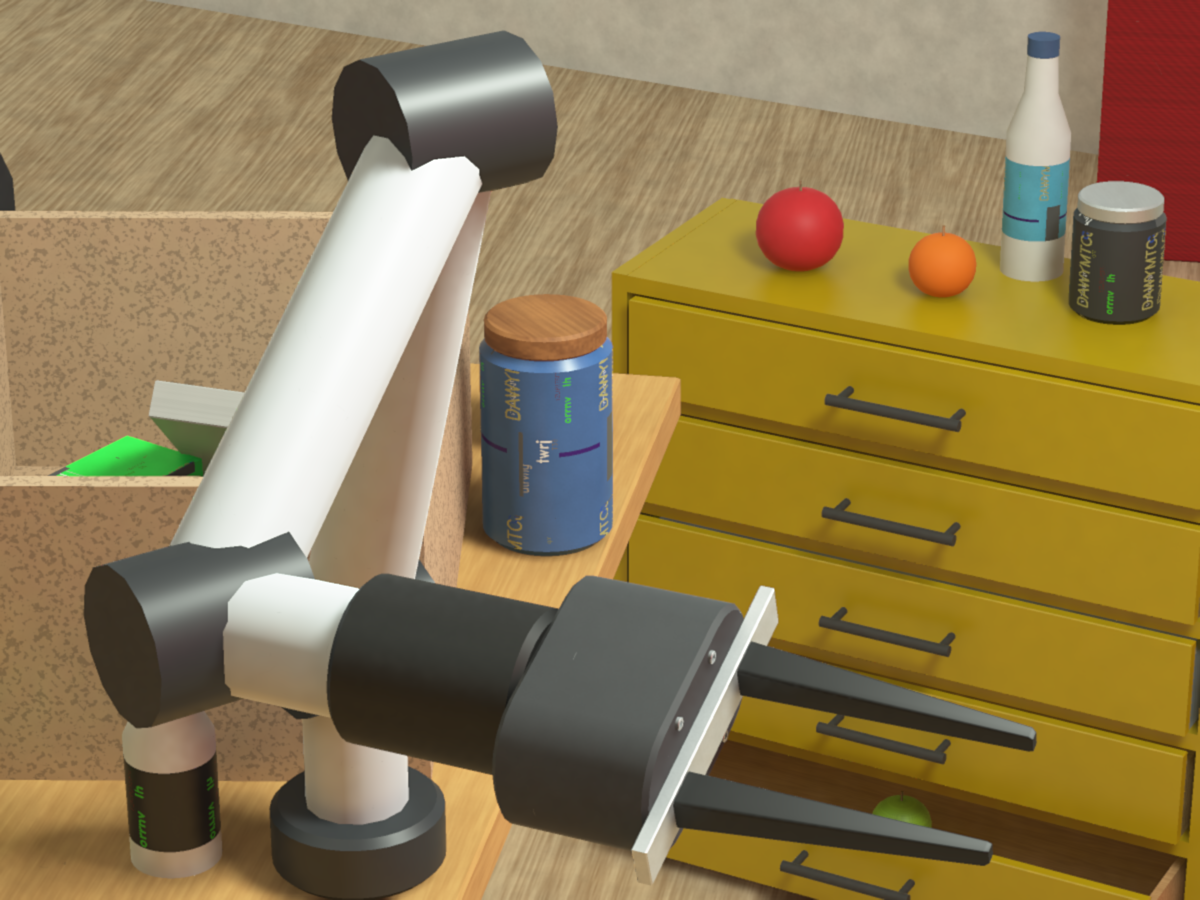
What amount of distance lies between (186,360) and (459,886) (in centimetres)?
53.3

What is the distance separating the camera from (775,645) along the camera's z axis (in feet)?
10.433

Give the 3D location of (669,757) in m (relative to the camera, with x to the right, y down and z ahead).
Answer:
(0.025, 0.111, 1.184)

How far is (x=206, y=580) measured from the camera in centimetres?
125.8

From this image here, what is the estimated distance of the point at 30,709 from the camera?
1694mm

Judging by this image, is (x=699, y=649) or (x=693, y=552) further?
(x=693, y=552)

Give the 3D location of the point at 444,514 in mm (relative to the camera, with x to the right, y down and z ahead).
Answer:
(-86, 36, 1805)

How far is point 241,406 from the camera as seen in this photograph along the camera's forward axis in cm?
131.3

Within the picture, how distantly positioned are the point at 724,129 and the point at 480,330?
937 mm

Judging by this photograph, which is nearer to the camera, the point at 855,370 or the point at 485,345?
the point at 485,345

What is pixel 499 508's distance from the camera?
194.5 centimetres

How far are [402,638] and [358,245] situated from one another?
193 millimetres

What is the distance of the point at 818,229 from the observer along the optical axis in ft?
10.065

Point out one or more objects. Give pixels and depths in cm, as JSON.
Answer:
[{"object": "jar", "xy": [546, 424], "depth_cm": 190.9}]

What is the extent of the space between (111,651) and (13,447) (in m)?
0.803

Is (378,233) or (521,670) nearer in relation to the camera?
(521,670)

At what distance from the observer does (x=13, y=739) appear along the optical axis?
1702mm

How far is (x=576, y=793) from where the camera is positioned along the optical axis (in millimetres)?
1180
